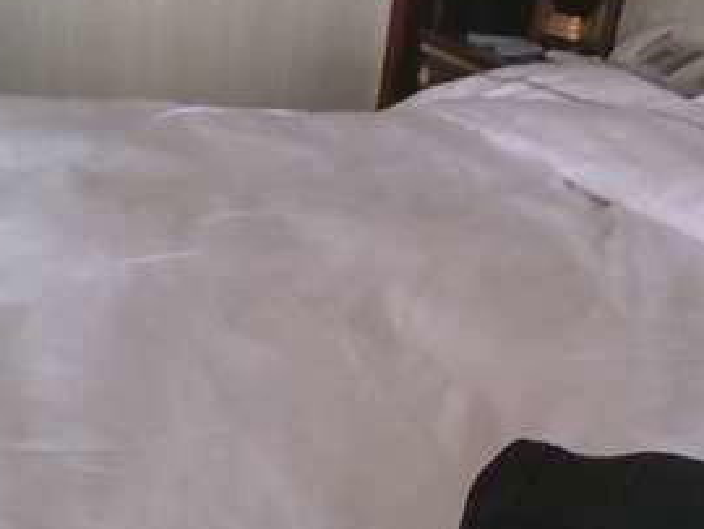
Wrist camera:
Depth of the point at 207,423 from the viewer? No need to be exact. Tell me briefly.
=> Roughly 0.63 meters from the viewpoint.
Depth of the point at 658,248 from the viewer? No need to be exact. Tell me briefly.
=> Roughly 1.07 meters from the viewpoint.
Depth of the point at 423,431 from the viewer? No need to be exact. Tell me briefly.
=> Roughly 0.65 meters from the viewpoint.
